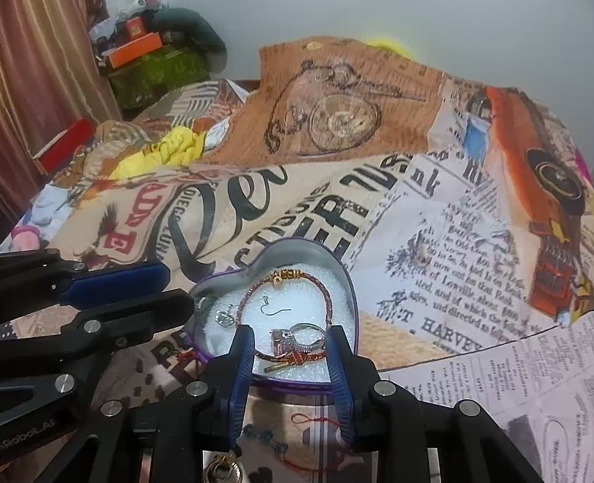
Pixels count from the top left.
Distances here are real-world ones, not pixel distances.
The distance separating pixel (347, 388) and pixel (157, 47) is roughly 162 centimeters.
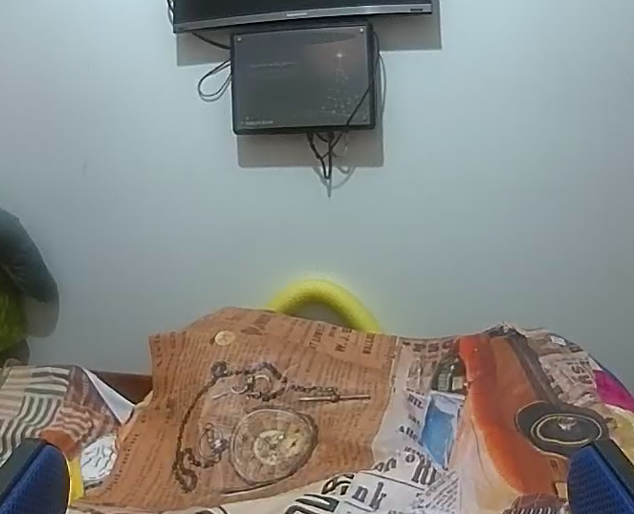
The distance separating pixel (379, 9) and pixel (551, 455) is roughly 120 centimeters.
